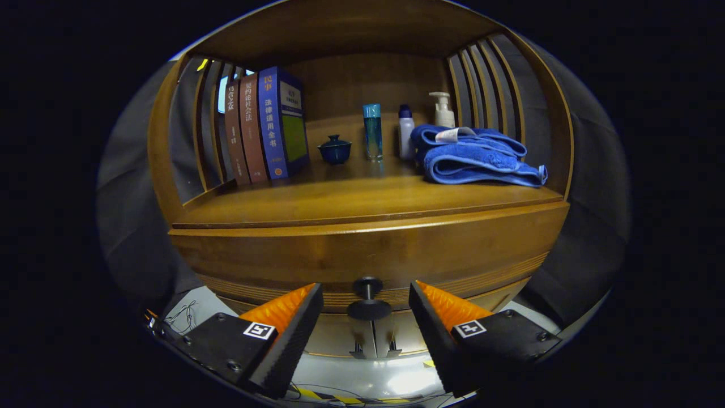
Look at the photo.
> Find the distance between the spot at pixel <349, 168> and the camera. Use inches.
~12.6 in.
> More than 7.6 in between the camera and the spot at pixel <327, 132>?
Yep.
> Which object has the greater depth, the closed drawer at <368, 258> or the spot at pixel <354, 105>?
The spot at pixel <354, 105>.
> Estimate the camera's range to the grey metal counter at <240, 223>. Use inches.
I don't see the grey metal counter anywhere in the frame.
